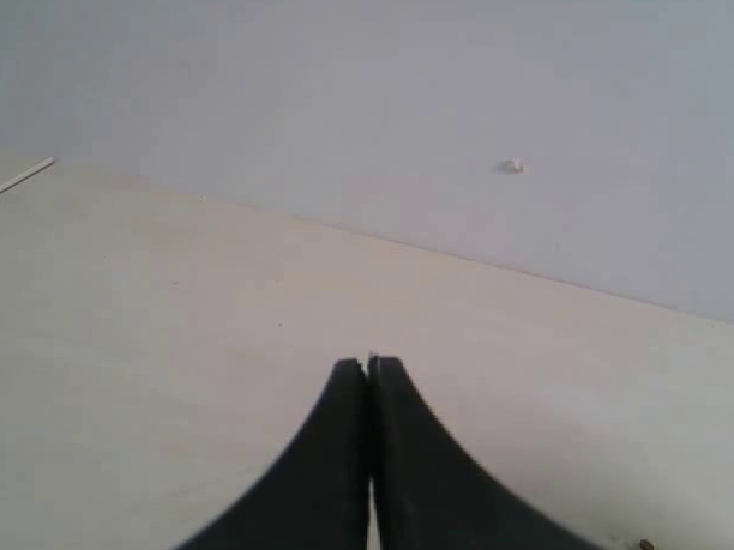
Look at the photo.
### Could you check if the spot at pixel column 609, row 296 is closer to the camera than 100 centimetres?
yep

### Depth to the spot at pixel column 208, row 487, please. I need it in centimeters. No need to be exact.
35

### distance from the spot at pixel column 439, row 292 to the spot at pixel column 179, row 527 in centimeters? No need to be exact.
37

### Going by depth from the camera, is the spot at pixel column 438, row 521 the nearer one relative to the spot at pixel column 666, row 245?
yep

